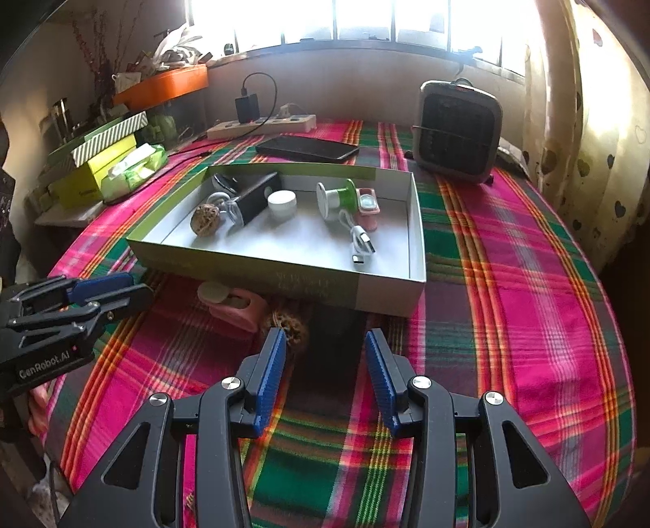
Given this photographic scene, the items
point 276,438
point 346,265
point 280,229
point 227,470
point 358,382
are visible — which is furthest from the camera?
point 280,229

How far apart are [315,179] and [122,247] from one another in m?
0.244

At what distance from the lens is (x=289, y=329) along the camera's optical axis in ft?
0.424

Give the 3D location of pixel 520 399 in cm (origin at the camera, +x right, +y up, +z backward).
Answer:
(12.4, -7.9, -10.5)

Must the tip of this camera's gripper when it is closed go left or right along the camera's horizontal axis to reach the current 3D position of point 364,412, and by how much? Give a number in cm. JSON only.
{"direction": "right", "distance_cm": 2.1}

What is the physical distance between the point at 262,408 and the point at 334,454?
60 millimetres

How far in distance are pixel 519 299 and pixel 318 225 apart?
188 mm

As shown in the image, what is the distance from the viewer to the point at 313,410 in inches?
4.68

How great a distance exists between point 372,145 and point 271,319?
36.4cm

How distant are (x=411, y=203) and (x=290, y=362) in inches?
6.65

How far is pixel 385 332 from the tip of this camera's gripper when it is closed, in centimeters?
4.3

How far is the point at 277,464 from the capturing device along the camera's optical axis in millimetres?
97

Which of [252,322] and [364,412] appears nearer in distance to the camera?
[364,412]

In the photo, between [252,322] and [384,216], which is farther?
[384,216]

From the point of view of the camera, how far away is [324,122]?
1.683 ft

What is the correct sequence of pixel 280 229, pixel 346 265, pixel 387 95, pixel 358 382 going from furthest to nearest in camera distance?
pixel 387 95 > pixel 280 229 > pixel 346 265 > pixel 358 382

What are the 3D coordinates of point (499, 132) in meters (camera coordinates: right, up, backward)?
(0.222, 0.175, -0.218)

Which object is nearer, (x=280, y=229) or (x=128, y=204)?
(x=280, y=229)

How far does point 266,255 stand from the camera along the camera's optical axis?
0.652 ft

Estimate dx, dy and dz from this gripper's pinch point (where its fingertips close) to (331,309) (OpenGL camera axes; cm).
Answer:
(0.5, 1.2, -3.4)

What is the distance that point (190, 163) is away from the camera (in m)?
0.383

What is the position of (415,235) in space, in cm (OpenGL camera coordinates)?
(7.0, 2.7, -17.7)

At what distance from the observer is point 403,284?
0.433 feet

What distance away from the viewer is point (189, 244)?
215mm

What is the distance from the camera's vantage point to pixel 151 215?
0.643ft

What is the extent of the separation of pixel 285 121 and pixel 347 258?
40.4 centimetres

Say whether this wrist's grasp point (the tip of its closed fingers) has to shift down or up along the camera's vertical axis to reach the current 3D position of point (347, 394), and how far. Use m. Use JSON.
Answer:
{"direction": "down", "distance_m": 0.030}
